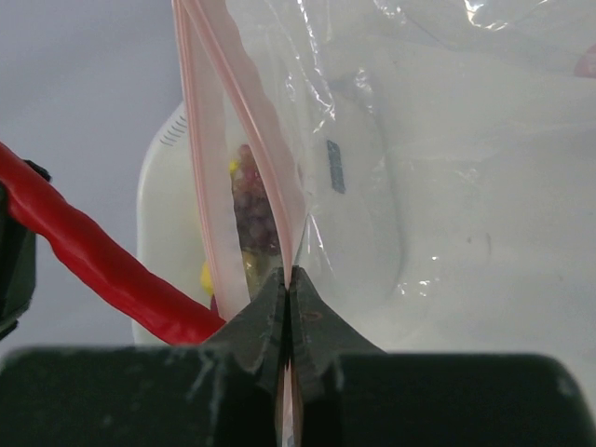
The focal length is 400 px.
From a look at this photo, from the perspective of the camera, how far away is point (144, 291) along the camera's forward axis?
155 mm

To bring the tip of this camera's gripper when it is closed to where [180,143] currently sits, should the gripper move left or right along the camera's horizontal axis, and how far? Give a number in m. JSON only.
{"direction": "left", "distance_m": 0.145}

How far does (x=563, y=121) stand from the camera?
11.48 inches

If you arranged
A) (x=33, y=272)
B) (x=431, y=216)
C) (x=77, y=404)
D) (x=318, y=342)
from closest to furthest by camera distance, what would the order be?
(x=77, y=404) < (x=318, y=342) < (x=33, y=272) < (x=431, y=216)

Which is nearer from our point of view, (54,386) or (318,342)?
(54,386)

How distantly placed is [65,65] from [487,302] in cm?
73.6

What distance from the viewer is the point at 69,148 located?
0.689 meters

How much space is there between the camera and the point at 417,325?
14.13 inches

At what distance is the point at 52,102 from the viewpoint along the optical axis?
0.673 m

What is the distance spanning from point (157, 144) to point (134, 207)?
0.856ft

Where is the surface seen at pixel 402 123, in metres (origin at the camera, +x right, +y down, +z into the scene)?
(0.101, -0.098, 0.398)

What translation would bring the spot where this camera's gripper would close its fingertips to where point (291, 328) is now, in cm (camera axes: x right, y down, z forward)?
(0.4, 0.8, -5.1)

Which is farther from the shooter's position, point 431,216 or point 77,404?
point 431,216

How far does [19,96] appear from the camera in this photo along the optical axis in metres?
0.646

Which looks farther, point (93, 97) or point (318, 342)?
point (93, 97)

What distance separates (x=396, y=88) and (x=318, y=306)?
0.356m

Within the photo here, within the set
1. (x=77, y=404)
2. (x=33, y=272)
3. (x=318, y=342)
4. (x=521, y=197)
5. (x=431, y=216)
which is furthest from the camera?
(x=431, y=216)

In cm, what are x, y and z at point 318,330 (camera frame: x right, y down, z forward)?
(0.4, 2.3, 8.9)

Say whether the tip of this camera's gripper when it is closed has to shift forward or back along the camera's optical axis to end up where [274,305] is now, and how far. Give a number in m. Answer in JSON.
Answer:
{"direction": "back", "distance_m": 0.044}

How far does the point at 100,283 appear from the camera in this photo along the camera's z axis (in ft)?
0.499

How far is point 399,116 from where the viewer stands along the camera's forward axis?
0.401m

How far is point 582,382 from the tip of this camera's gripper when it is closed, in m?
0.240

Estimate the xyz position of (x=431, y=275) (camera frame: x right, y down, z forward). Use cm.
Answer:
(11.6, 4.5, 35.5)

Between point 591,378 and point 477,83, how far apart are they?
23.7 centimetres

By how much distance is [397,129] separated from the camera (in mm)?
402

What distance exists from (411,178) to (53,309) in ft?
2.170

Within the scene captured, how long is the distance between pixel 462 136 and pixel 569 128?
8.0cm
